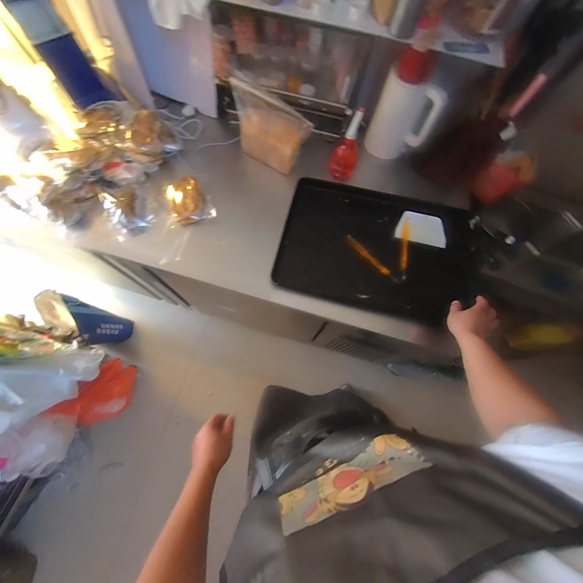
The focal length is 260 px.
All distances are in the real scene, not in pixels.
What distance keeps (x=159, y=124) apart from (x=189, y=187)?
0.899ft

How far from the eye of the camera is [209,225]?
82.1cm

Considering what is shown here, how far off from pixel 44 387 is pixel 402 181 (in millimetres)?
1441

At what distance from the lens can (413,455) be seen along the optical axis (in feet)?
0.992

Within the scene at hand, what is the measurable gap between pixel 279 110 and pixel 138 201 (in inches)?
20.45

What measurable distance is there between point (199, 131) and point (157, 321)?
100.2cm

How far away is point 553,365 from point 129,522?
2.275 meters

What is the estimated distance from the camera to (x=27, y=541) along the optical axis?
115.0 cm

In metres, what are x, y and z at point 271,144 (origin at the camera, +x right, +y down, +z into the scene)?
(-0.069, -0.485, 0.854)

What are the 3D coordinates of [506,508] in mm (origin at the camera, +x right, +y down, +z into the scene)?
(163, 164, 209)

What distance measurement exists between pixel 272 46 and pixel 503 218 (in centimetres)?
111.4

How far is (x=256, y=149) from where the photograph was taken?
0.892m

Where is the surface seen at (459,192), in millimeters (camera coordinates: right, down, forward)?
(573, -340, 913)

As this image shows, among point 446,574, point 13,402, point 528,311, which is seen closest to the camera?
point 446,574

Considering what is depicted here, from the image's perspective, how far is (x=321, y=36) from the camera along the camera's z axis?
80.0cm

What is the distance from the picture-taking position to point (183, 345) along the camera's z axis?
4.872 ft

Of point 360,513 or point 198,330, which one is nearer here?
point 360,513

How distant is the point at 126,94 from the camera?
3.298 ft

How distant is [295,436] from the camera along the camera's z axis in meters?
0.486

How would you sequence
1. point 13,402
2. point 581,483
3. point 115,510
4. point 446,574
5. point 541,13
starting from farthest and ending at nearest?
1. point 115,510
2. point 13,402
3. point 541,13
4. point 581,483
5. point 446,574

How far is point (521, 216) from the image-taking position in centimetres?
109.2

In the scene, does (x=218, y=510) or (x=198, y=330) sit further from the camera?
(x=198, y=330)

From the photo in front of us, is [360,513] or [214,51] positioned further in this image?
[214,51]
